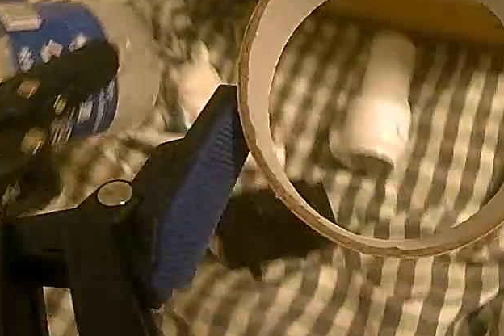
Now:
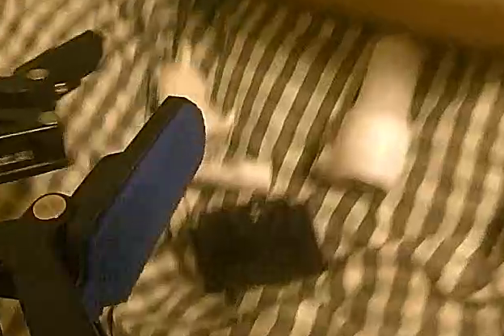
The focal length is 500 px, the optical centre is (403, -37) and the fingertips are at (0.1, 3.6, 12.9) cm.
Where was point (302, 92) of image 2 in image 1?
[310, 86]
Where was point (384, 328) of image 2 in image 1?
[398, 286]
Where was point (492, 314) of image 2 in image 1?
[493, 270]
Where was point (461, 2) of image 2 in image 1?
out of view
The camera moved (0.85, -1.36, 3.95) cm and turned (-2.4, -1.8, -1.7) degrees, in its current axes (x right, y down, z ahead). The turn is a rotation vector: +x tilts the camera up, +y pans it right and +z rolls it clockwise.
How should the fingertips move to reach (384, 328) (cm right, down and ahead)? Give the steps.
Same point in image 1: (398, 286)
Lens distortion: too large to triangulate
Estimated depth ≈ 19.0 cm
Right of the camera ≈ -0.9 cm
Down from the camera ≈ 17.3 cm
Offset = (right, down, depth) − fingertips = (-0.9, 17.3, 19.0) − (0.1, 3.6, 12.9) = (-1.0, 13.7, 6.1) cm
Between the fingers? no
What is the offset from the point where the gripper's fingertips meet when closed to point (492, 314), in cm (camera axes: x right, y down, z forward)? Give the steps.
Same point in image 1: (493, 270)
Lens distortion: too large to triangulate
Estimated depth ≈ 19.8 cm
Right of the camera ≈ 4.4 cm
Down from the camera ≈ 17.3 cm
Offset = (right, down, depth) − fingertips = (4.4, 17.3, 19.8) − (0.1, 3.6, 12.9) = (4.3, 13.7, 6.9) cm
Between the fingers? no
